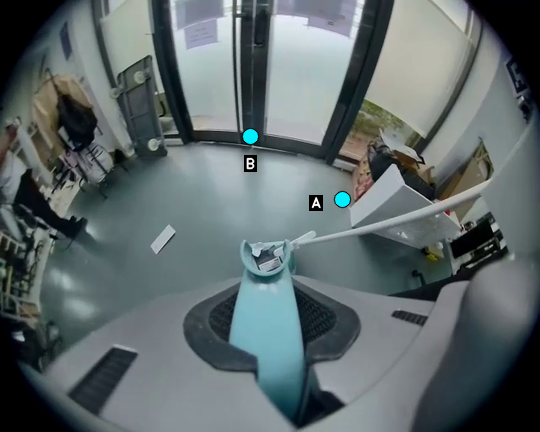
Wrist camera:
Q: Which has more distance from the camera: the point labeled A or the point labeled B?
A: the point labeled B
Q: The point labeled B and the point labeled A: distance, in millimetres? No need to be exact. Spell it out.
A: one thousand one hundred thirteen millimetres
